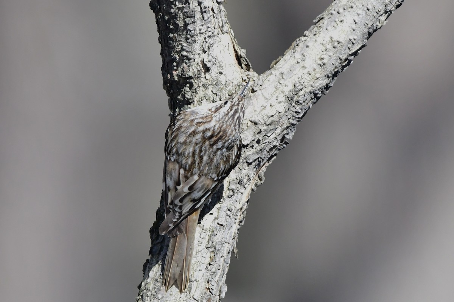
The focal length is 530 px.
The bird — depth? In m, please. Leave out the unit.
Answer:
0.289
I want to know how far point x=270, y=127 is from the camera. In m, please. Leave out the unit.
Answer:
0.288
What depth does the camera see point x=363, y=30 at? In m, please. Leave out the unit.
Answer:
0.293
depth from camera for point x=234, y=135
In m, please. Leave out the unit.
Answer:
0.286
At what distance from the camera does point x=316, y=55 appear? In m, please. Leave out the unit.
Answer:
0.292
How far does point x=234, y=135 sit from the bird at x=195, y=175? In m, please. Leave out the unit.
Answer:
0.030
